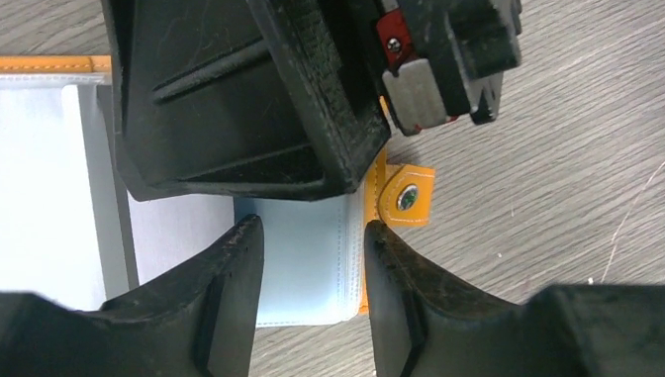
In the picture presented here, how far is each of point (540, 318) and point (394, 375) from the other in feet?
0.194

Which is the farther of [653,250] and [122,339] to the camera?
[653,250]

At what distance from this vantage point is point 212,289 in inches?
3.35

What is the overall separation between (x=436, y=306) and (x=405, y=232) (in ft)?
0.348

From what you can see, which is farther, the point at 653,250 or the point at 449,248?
the point at 653,250

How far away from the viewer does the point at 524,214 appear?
190 millimetres

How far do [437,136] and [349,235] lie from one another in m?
0.053

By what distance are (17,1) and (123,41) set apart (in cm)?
7.7

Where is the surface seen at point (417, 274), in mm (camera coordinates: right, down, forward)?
(18, 19, 94)

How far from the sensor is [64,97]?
13.7 cm

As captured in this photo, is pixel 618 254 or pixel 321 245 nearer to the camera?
pixel 321 245

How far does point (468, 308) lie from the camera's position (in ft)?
0.236

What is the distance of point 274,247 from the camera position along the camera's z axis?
16.1 cm

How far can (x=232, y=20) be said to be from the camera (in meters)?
0.073

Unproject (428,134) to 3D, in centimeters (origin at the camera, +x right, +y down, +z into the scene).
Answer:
(3.8, -2.2, 17.0)

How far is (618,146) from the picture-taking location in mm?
191

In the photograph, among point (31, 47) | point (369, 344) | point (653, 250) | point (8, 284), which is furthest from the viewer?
point (653, 250)

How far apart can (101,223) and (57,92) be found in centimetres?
4.7

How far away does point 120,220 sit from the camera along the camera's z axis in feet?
0.487

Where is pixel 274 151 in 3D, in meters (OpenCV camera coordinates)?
(-0.011, -0.007, 0.083)

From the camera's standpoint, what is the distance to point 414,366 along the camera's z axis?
0.073 metres

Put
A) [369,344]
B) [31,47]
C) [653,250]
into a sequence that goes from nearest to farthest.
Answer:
[31,47]
[369,344]
[653,250]

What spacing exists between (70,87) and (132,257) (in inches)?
2.46
